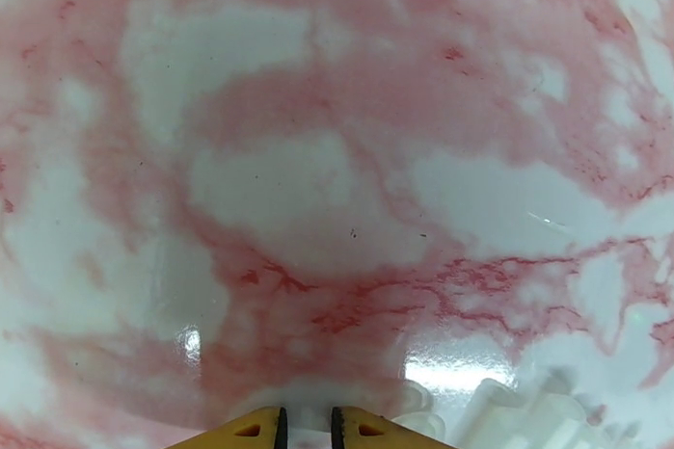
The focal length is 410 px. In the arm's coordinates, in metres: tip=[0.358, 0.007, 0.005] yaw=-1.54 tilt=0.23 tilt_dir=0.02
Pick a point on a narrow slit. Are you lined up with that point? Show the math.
Narrow slit: at (307, 434)
Where the gripper would land: (319, 420)
Gap right in the picture: about -0.003 m
Gap up in the picture: about -0.005 m
Picture right, in the arm's axes = (cos(yaw), sin(yaw)) = (cos(-1.54), sin(-1.54)) = (0.031, -1.000)
Picture up, in the arm's axes = (-sin(yaw), cos(yaw)) = (1.000, 0.031)
Move = gap right * picture right + gap up * picture up = -0.003 * (0.031, -1.000) + (-0.005) * (1.000, 0.031) = (-0.005, 0.003) m
Goal = tip + move = (0.358, 0.007) + (-0.005, 0.003) = (0.353, 0.010) m
Distance to move = sqrt((-0.005)^2 + 0.003^2) = 0.006 m
Lined up (within 0.02 m)? 0.006 < 0.02, so yes
